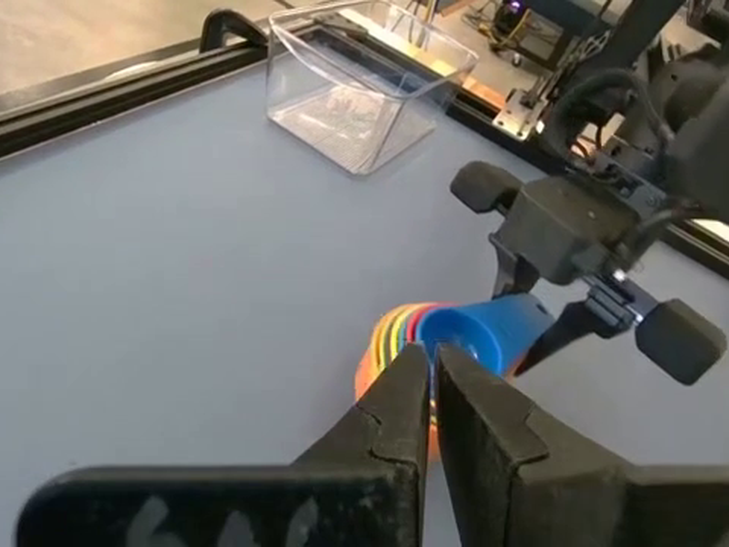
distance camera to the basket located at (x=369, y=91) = 17.2 in
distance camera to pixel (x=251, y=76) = 22.2 in
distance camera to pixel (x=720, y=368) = 19.2 in
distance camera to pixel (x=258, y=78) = 22.3 in
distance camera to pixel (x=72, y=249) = 13.3 in
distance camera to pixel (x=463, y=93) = 27.8 in
